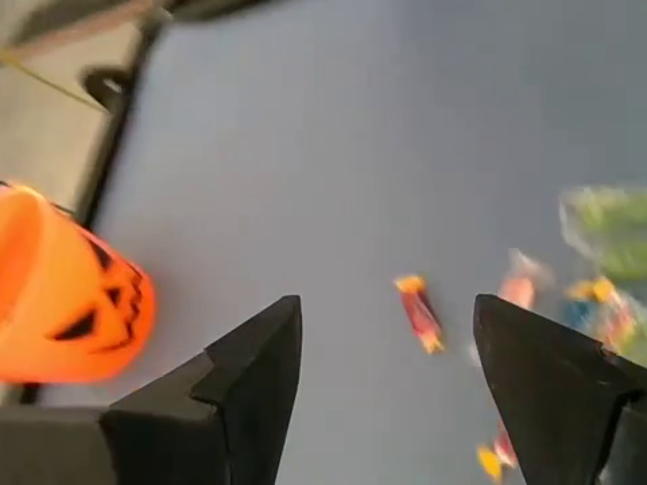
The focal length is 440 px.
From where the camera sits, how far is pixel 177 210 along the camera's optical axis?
1.435 ft

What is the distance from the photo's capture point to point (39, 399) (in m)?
0.404

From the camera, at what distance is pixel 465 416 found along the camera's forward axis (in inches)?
9.94

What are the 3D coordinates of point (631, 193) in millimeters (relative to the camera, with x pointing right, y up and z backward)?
(193, 31, -260)

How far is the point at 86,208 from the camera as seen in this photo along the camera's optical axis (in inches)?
19.18

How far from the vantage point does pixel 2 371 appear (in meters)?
0.299

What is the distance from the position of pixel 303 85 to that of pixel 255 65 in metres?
0.081

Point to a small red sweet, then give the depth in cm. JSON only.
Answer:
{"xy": [421, 313], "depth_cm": 28.3}

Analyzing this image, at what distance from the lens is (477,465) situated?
0.785 ft

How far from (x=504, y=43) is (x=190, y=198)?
318 mm

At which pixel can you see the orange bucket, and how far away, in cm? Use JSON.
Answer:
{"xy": [24, 303], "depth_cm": 28.3}

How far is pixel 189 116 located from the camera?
0.494m

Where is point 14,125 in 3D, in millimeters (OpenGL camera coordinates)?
(-1779, 672, -2608)

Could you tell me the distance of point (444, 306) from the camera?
0.938ft

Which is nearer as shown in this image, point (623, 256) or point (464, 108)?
point (623, 256)

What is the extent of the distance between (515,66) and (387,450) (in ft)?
0.996

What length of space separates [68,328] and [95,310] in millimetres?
22

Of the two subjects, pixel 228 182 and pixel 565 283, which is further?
pixel 228 182

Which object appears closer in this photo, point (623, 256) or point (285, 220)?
point (623, 256)
